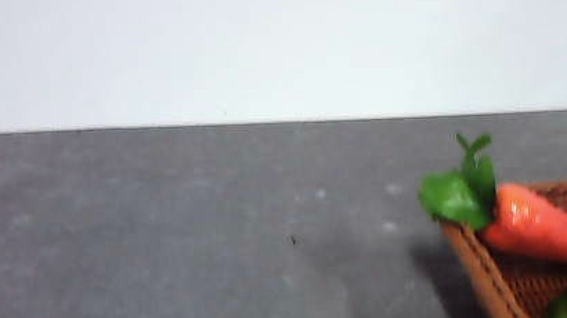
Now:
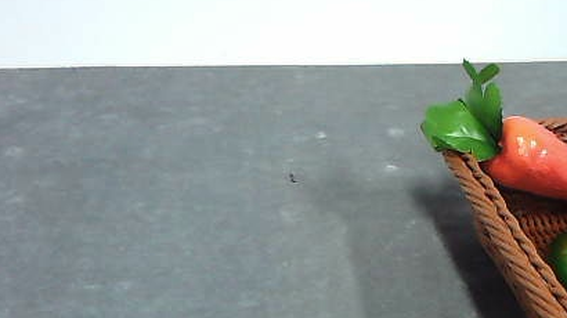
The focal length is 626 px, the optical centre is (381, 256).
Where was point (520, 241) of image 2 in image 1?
[516, 315]
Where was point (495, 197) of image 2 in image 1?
[491, 268]
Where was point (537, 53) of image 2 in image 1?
[529, 103]
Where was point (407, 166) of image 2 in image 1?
[405, 224]
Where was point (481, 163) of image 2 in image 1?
[477, 232]
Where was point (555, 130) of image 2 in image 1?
[547, 195]
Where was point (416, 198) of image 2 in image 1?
[415, 257]
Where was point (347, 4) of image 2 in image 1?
[344, 63]
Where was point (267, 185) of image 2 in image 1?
[269, 249]
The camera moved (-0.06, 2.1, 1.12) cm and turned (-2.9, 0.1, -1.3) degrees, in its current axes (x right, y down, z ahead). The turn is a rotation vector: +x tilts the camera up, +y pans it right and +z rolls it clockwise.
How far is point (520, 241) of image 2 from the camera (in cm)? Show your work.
In image 1: (516, 315)
Lens distortion: small
Corrected for the turn = (516, 315) rotated by (2.9, -0.1, 1.3) degrees = (513, 286)
Shift in y = 286 − 241 = 45 px
Pixels from centre = 286 − 256 = 30 px
Depth = (focal length × move down − pixels from centre × move ahead) ÷ shift = (626 × 2.1 − 30 × 1.12) ÷ 45 = (1314.6 − 33.6) ÷ 45 = 1281 ÷ 45 = 28.5 cm
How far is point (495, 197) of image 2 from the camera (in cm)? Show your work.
In image 1: (491, 268)
Lens distortion: small
Corrected for the turn = (491, 268) rotated by (2.9, -0.1, 1.3) degrees = (490, 239)
Shift in y = 239 − 197 = 42 px
Pixels from centre = 239 − 256 = -17 px
Depth = (focal length × move down − pixels from centre × move ahead) ÷ shift = (626 × 2.1 − (-17) × 1.12) ÷ 42 = (1314.6 − (-19.04)) ÷ 42 = 1333.64 ÷ 42 = 31.8 cm
